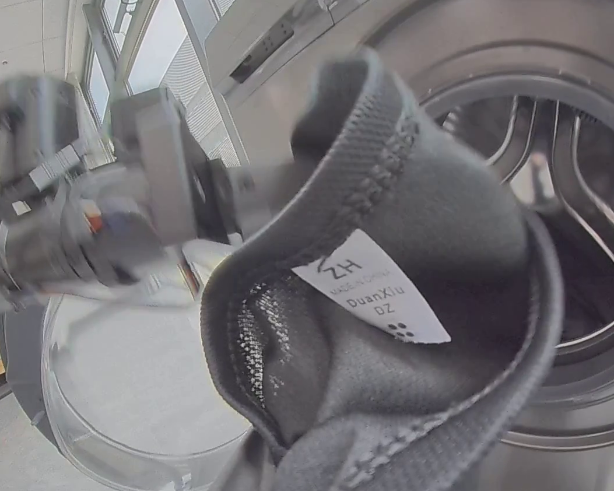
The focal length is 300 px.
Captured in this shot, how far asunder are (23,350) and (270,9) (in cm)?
47.6

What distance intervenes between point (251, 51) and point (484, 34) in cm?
24.4

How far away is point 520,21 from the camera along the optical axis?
0.16 m

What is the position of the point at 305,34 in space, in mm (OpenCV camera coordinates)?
(2, -209, 267)

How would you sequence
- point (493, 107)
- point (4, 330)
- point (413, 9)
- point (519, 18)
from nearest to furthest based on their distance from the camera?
1. point (519, 18)
2. point (413, 9)
3. point (4, 330)
4. point (493, 107)

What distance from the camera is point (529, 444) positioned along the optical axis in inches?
10.72

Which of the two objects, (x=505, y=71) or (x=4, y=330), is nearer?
(x=505, y=71)

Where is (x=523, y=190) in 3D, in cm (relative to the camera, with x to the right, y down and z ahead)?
(34.9, -9.0, 43.0)

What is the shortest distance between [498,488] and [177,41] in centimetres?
216.9

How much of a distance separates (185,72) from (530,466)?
201.2 cm

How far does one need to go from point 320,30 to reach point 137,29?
2.20 metres

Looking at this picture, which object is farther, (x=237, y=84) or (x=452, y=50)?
(x=237, y=84)

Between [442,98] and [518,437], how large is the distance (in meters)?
0.38

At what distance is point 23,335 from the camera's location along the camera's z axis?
0.835ft

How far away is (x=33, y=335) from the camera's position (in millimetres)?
258

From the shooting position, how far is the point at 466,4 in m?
0.17

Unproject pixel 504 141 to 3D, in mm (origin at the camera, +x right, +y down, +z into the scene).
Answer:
(314, -166, 425)

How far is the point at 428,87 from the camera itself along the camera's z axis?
9.03 inches

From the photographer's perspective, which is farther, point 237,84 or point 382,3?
point 237,84

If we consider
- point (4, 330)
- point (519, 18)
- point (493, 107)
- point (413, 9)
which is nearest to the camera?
point (519, 18)

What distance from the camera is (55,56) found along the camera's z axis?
223.3 centimetres

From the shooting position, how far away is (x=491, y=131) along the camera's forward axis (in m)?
0.44

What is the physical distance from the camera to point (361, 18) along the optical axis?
227mm
